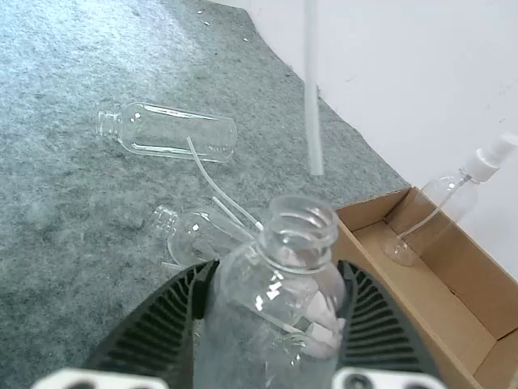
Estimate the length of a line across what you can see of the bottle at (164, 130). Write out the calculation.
Real span ≈ 13.2 cm
Opposite edges: (97, 122), (236, 140)
Span in pixels = sqrt((236 - 97)^2 + (140 - 122)^2) = 140 px
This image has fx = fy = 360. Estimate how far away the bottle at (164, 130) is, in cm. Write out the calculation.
Distance = focal length * real span / span in pixels = 360 * 13.2 / 140 = 33.9 cm
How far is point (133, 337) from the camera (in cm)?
8.6
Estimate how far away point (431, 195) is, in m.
0.329
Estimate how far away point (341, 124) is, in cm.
54.1
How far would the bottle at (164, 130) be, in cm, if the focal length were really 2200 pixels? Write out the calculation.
Distance = focal length * real span / span in pixels = 2200 * 13.2 / 140 = 207.4 cm
